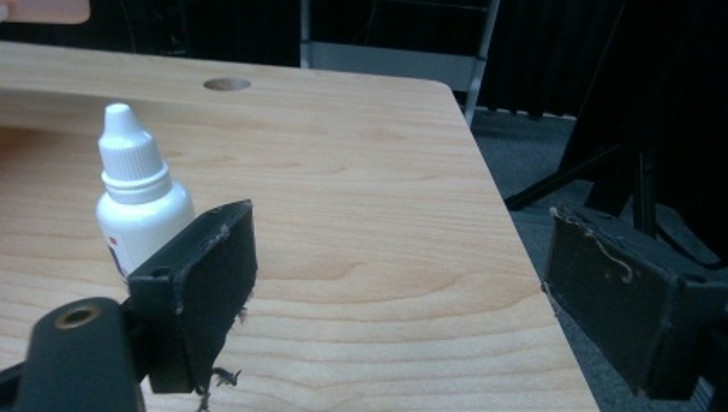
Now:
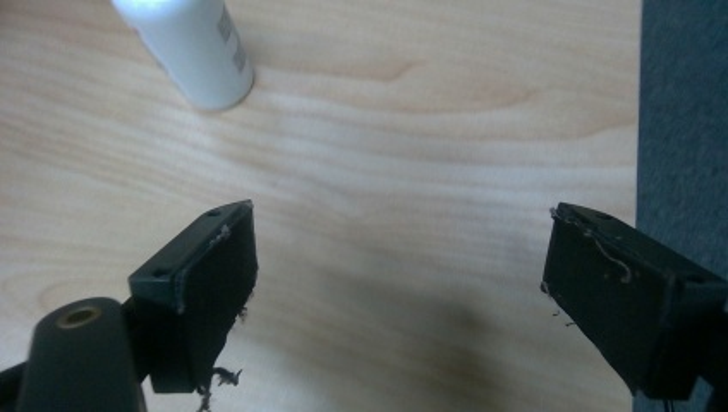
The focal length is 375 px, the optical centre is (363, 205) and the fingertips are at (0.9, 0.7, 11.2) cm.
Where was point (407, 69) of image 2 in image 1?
[351, 269]
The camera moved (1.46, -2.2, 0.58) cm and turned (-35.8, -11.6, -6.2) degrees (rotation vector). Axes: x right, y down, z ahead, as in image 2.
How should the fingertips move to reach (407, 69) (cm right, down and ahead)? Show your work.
Same point in image 1: (351, 269)
Lens distortion: small
With the camera's turn undone = (351, 269) rotated by (35.8, 11.6, 6.2) degrees = (439, 23)
Disparity in y = 23 − 69 = -46 px
Pixels from centre = 23 − 205 = -182 px
Depth = (focal length × move down − pixels from centre × move ahead) ÷ disparity = (375 × (-2.2) − (-182) × 0.58) ÷ (-46) = (-825 − (-105.56)) ÷ (-46) = -719.44 ÷ (-46) = 15.6 cm
Right of the camera = (x − centre x) × depth ÷ focal length = (407 − 363) × 15.6 ÷ 375 = 1.8 cm
Down from the camera = (y − centre y) × depth ÷ focal length = (69 − 205) × 15.6 ÷ 375 = -5.7 cm
Offset = (right, down, depth) − fingertips = (1.8, -5.7, 15.6) − (0.9, 0.7, 11.2) = (0.9, -6.4, 4.4) cm
Would closing now pinch that exact spot? no
